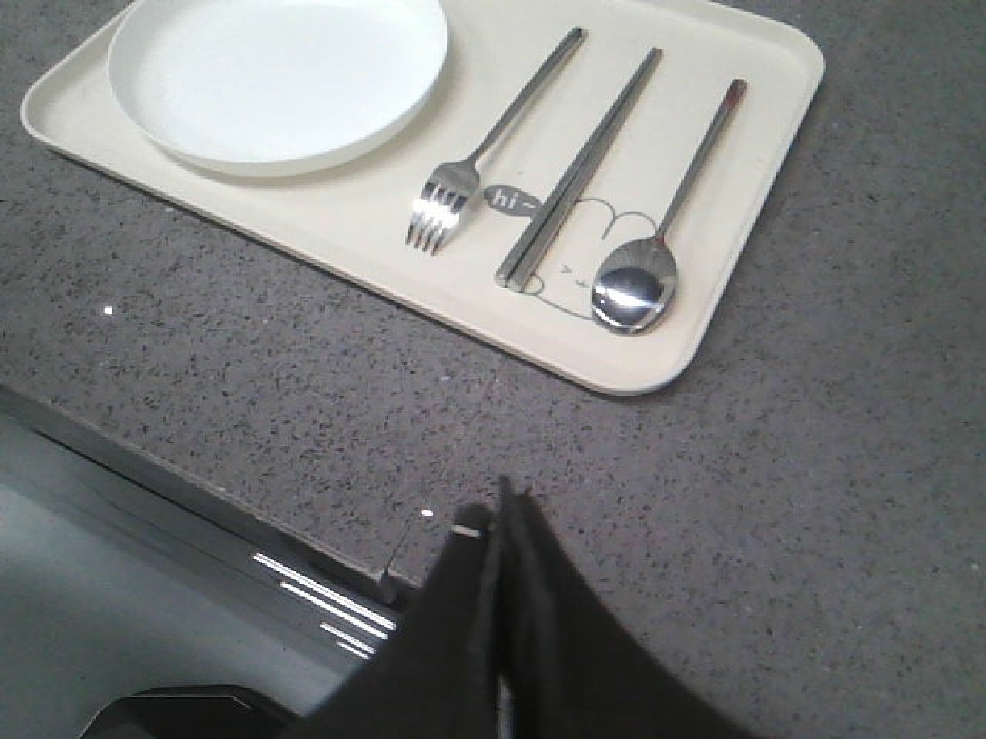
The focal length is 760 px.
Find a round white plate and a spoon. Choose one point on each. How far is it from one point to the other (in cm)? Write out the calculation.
Round white plate: at (279, 77), depth ~ 42.7 cm
Spoon: at (655, 253), depth ~ 35.0 cm
Offset in the image plane ~ 22.2 cm
Depth offset = 42.7 - 35.0 = 7.7 cm
Total distance = sqrt(offset in the image plane**2 + depth offset**2) = sqrt(22.2**2 + 7.7**2) = 23.5 cm
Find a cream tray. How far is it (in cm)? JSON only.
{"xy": [738, 231], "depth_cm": 37.0}
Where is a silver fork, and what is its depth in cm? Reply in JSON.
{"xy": [470, 160], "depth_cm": 38.1}
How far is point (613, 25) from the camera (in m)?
0.46
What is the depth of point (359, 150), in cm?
38.7
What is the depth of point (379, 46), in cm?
44.0
